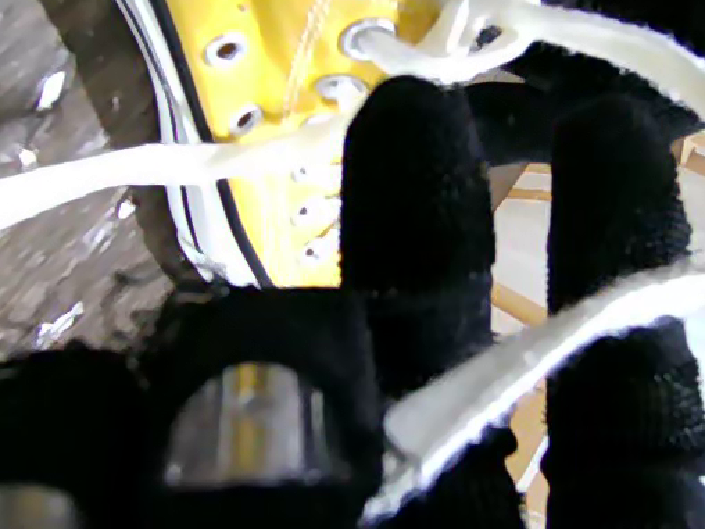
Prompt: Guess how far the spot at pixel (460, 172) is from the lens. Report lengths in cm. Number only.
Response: 9.4

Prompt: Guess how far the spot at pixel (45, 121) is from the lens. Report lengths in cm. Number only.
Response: 18.2

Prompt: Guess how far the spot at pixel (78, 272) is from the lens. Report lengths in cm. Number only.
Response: 22.3

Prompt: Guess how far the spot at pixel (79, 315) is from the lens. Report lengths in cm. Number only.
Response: 23.3

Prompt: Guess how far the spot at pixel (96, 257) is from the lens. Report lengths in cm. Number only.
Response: 22.6

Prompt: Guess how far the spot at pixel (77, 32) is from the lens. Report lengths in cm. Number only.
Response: 17.6

